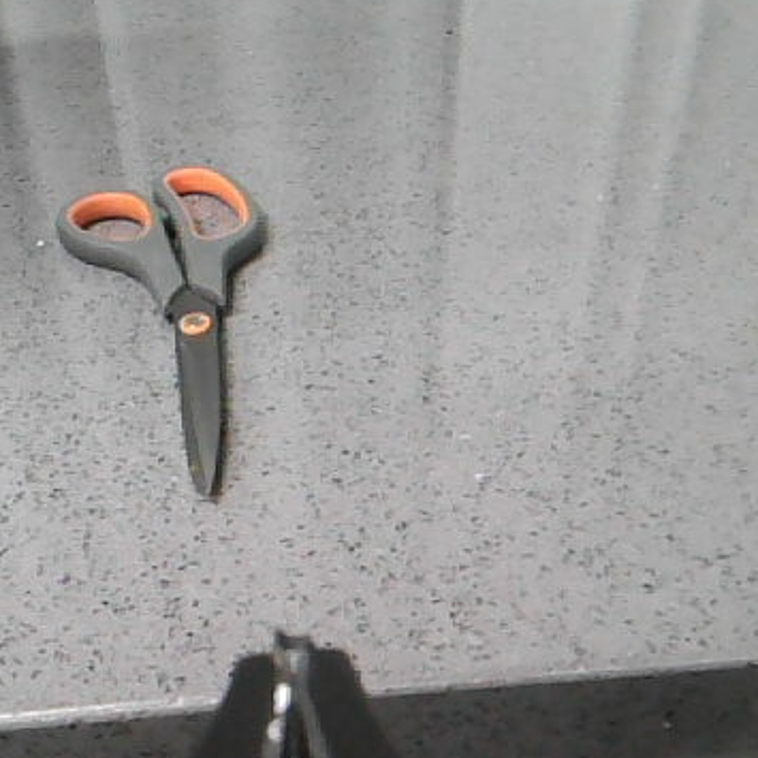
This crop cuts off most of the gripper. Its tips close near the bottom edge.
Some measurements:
how far do I still have to push forward to be even with the scissors at (169,246) 0.307 meters
The scissors at (169,246) — how much sideways and how much up or down to line up? left 0.044 meters, up 0.000 meters
